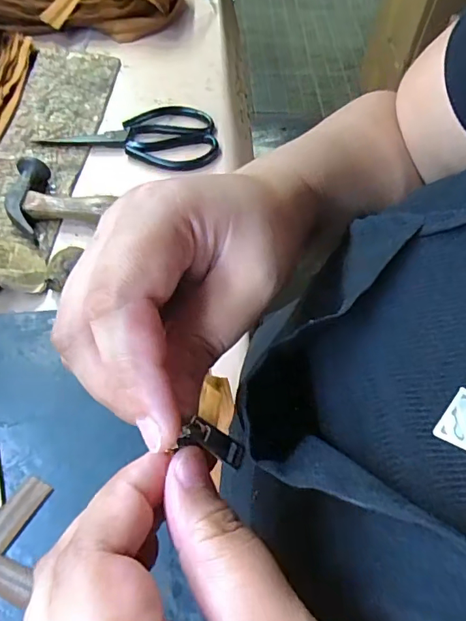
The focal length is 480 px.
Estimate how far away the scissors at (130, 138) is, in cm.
56.2
